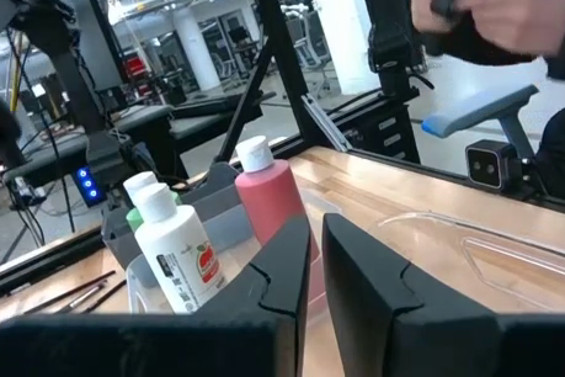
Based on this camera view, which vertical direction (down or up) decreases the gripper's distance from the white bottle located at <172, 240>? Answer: down
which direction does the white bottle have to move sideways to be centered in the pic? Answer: right
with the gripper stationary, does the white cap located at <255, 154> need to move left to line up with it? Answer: Nope
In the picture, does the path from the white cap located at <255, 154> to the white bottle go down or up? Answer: down
